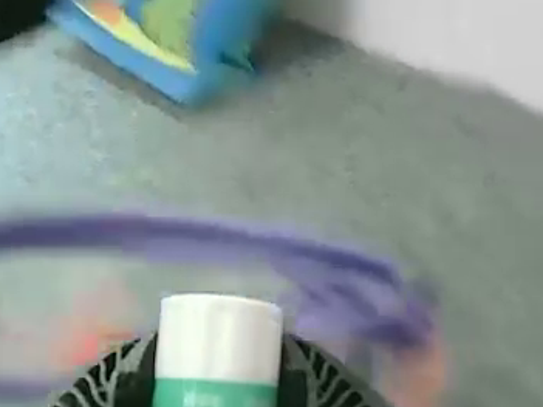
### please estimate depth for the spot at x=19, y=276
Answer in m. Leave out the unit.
0.412

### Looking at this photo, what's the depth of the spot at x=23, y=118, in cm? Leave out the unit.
53.8

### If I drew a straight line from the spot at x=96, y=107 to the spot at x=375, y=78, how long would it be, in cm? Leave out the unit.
21.6

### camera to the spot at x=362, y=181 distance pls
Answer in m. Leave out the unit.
0.448

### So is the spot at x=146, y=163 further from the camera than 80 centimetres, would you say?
No

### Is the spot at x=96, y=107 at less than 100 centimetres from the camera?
Yes

